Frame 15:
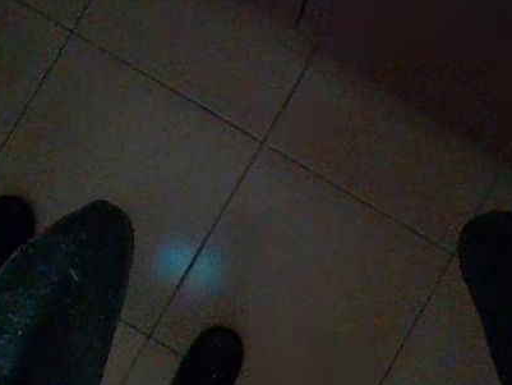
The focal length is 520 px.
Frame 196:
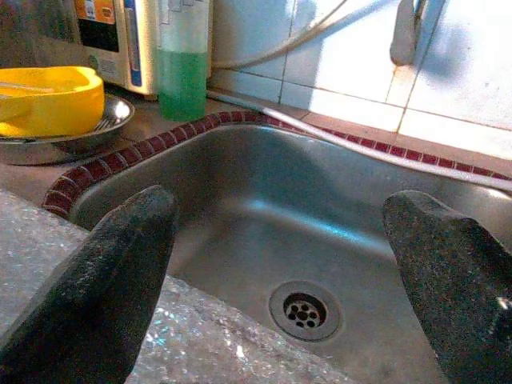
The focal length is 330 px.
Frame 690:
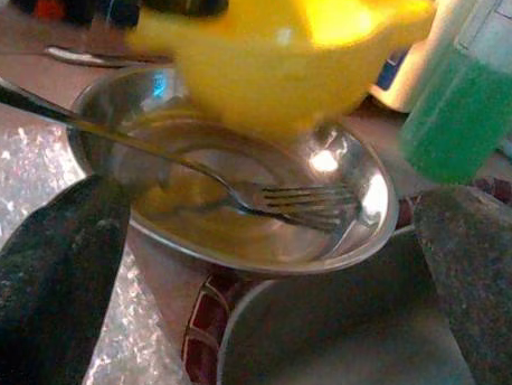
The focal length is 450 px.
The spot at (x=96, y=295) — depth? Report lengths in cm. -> 7.8 cm
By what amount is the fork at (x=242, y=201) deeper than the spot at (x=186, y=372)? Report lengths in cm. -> 9.2 cm
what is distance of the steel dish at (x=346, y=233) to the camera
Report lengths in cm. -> 22.7 cm
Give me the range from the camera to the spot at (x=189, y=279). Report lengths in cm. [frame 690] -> 18.9 cm
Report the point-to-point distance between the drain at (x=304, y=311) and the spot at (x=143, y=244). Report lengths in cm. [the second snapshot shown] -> 33.8 cm
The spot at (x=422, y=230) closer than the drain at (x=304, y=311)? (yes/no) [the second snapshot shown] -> yes
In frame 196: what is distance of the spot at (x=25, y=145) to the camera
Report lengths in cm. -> 25.6 cm
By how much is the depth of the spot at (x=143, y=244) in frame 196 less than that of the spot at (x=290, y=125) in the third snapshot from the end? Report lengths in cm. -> 62.2 cm
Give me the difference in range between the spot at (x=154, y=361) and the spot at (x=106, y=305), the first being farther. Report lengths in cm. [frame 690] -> 5.1 cm
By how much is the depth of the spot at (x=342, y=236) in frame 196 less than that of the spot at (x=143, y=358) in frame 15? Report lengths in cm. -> 22.2 cm
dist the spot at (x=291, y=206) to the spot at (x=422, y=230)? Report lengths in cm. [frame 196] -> 40.3 cm
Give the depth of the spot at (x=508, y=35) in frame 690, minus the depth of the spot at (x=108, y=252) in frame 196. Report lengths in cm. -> 19.5 cm
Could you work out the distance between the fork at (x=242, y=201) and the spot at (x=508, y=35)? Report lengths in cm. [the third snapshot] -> 18.0 cm
